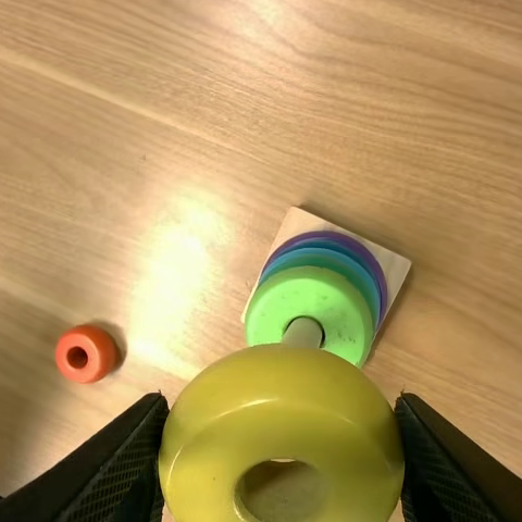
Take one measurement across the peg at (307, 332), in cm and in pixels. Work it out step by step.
True size ≈ 1.5 cm
Endpoints: (284, 331), (324, 333)
Size in pixels = √((324 - 284)² + (333 - 331)²) = 40 px
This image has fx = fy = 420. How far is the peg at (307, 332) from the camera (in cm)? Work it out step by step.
Distance = focal length · true size / size in pixels = 420 · 1.5 / 40 = 15.8 cm
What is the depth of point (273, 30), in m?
0.272
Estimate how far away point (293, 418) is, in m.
0.072
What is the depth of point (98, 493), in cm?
6.2
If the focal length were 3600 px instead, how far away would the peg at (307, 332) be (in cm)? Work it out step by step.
Distance = focal length · true size / size in pixels = 3600 · 1.5 / 40 = 135.0 cm
